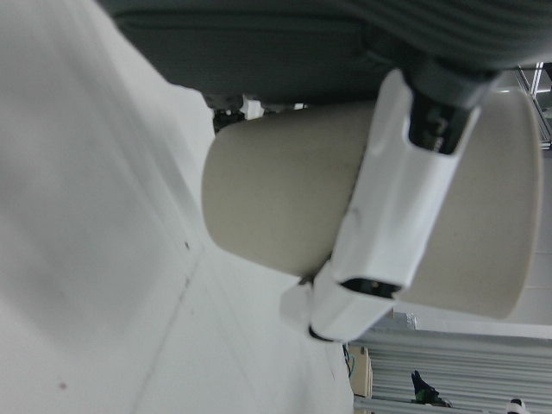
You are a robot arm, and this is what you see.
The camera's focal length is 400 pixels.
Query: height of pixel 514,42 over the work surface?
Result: It's 7.2 inches up.
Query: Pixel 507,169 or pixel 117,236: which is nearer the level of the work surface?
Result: Pixel 117,236 is lower.
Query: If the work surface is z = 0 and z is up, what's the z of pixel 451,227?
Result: It's 7.0 inches up.
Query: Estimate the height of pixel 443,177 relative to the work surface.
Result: Its height is 6.8 inches.
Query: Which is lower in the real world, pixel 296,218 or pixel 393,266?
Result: It's pixel 296,218.
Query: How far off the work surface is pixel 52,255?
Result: Its height is 0.0 inches.
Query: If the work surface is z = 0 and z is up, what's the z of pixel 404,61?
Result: Its height is 6.5 inches.
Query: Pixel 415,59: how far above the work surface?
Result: Its height is 6.6 inches.
